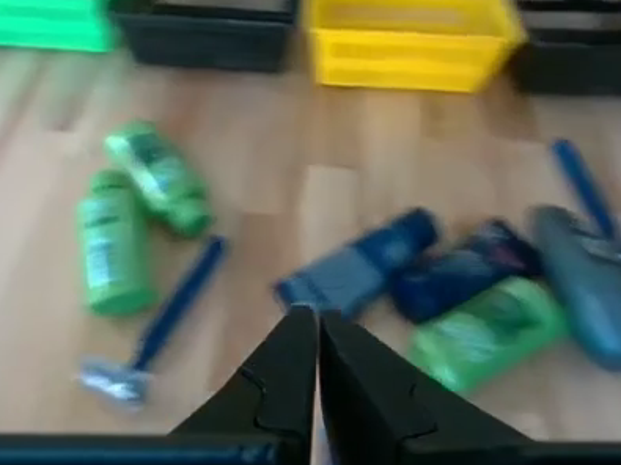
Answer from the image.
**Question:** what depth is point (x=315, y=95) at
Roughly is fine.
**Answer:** 43 cm

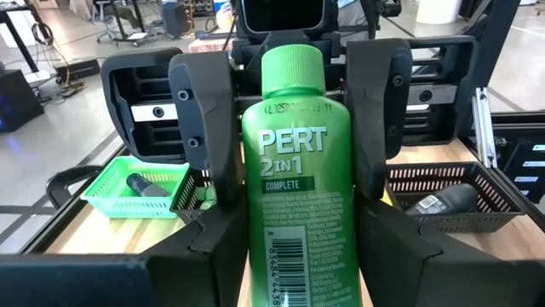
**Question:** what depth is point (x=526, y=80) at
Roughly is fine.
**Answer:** 274 cm

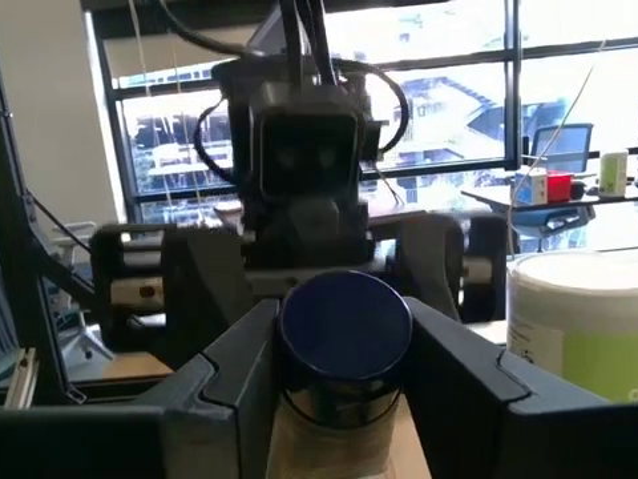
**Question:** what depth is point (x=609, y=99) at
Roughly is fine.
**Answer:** 328 cm

